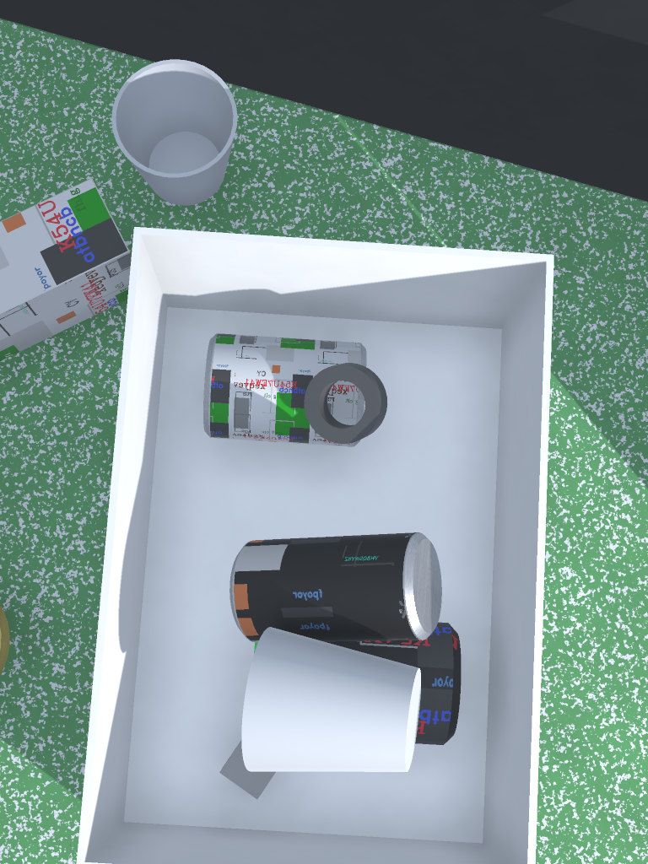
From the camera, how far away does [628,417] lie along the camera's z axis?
935mm

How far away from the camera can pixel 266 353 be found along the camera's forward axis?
86.2 centimetres

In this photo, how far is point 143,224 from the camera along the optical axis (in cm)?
95.1

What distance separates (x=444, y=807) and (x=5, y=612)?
0.34 m

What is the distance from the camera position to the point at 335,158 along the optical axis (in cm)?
96.3

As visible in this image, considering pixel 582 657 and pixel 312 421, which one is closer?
pixel 312 421

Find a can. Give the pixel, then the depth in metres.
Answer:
[338,587], 0.761 metres

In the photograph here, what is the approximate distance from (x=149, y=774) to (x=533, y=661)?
11.94 inches

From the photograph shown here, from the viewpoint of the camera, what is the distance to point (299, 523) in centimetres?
91.2

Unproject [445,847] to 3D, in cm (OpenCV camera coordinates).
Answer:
(8.2, 28.0, 84.7)

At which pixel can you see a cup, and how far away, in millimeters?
(176, 128), 955 millimeters

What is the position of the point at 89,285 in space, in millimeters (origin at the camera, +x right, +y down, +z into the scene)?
(-163, -102, 872)

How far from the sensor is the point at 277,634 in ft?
2.48

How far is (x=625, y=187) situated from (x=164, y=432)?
834 millimetres

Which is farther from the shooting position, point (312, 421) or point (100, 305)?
point (100, 305)

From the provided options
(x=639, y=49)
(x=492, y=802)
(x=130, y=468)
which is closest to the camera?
(x=130, y=468)

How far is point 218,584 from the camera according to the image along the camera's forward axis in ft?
2.96

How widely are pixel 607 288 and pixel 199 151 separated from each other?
1.075 ft

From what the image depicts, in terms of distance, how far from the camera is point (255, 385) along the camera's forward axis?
0.85m
